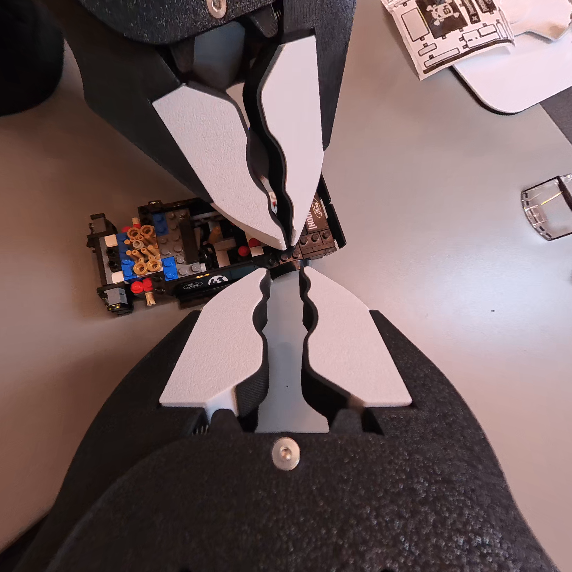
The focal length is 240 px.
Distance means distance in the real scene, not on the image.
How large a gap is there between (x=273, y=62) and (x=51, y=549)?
0.453ft

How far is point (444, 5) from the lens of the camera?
22.9 cm

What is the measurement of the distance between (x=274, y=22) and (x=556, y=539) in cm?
31.6

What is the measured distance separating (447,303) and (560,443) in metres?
0.118

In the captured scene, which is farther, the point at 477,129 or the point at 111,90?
the point at 477,129

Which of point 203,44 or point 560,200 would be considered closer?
point 203,44

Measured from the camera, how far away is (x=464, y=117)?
8.74 inches

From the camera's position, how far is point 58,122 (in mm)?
199

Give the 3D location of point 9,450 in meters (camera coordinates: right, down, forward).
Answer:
(-0.172, 0.102, 0.149)

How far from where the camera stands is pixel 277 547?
38 millimetres

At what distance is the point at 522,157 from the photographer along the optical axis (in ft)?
0.708

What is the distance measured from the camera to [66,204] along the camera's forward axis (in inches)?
7.27

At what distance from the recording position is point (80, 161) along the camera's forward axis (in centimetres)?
19.3

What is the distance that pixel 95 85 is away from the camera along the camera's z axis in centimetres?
7.5

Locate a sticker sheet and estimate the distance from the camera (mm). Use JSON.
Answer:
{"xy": [446, 34], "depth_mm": 225}

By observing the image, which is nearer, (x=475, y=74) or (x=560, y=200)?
(x=560, y=200)

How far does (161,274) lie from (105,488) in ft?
0.406

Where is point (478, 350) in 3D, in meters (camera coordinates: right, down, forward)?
(0.143, 0.048, 0.178)
